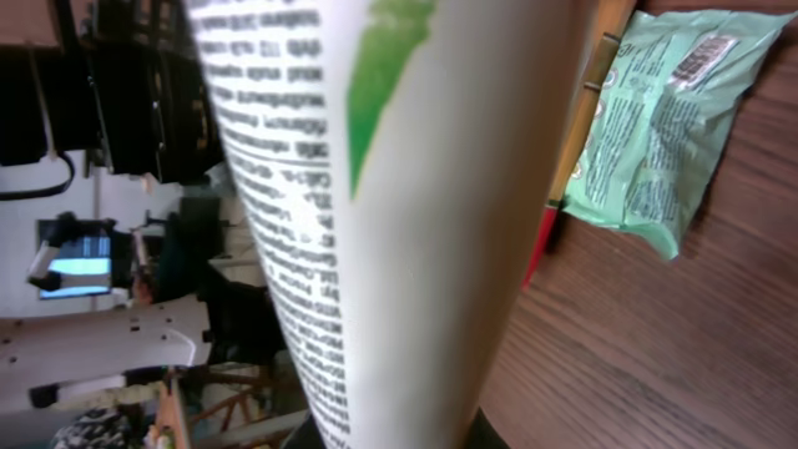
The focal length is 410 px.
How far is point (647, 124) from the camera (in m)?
0.220
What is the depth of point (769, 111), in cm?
20.2
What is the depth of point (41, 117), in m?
0.206
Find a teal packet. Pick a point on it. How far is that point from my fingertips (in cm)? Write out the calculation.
Where the fingertips would meet: pixel (394, 371), depth ≈ 9.5 cm
Teal packet: pixel (691, 54), depth ≈ 20.7 cm
Forward = object depth − fingertip depth = 20.7 − 9.5 = 11.2 cm
Right of the fingertips ≈ 15.3 cm
Down from the fingertips ≈ -12.2 cm
Total distance = √(forward² + right² + down²) = √(11.2² + 15.3² + (-12.2)²) = 22.5 cm
